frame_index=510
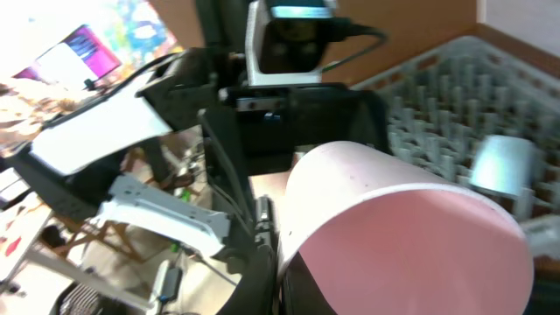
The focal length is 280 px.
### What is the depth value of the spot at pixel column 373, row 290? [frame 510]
~0.12 m

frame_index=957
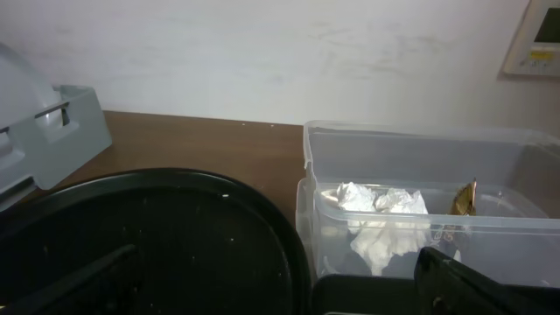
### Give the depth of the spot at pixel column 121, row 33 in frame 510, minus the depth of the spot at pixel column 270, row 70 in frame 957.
2.20 m

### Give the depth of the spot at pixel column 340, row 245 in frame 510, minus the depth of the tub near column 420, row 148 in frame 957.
-0.26 m

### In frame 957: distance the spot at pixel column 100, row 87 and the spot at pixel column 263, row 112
~0.39 m

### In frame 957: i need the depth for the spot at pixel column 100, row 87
~0.65 m

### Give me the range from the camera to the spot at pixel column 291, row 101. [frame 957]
~0.62 m

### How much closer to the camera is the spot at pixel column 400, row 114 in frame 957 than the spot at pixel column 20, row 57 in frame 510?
2.11 m

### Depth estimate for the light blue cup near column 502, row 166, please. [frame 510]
~0.42 m

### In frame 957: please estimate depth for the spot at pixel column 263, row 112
~0.64 m

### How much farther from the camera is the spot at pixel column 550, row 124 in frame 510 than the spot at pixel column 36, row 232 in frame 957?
0.20 m

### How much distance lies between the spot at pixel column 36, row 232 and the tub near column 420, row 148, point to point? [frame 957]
~0.49 m

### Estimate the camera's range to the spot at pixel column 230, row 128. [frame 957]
~0.61 m

